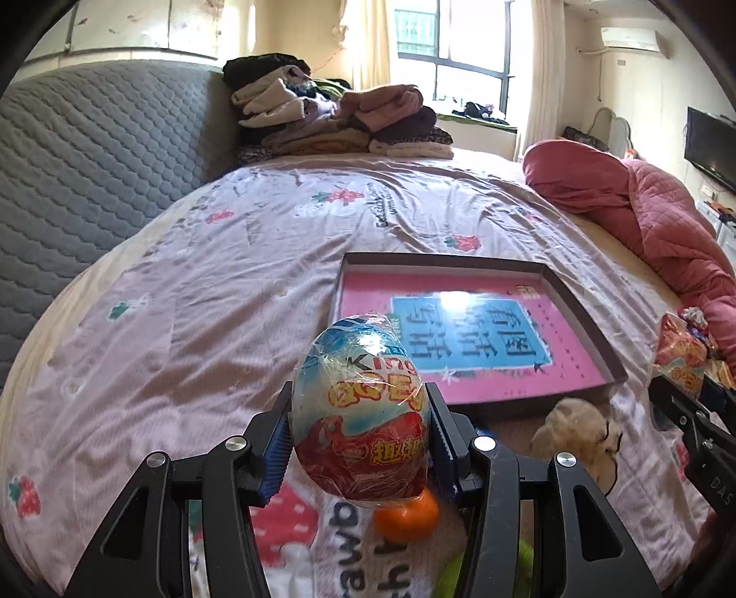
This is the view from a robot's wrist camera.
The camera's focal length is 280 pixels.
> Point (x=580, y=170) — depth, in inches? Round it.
24
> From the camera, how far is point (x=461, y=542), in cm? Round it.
13
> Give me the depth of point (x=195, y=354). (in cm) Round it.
25
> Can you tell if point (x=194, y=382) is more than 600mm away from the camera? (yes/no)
No
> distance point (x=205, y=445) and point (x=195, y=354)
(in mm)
105
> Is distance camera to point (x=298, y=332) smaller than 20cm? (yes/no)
No
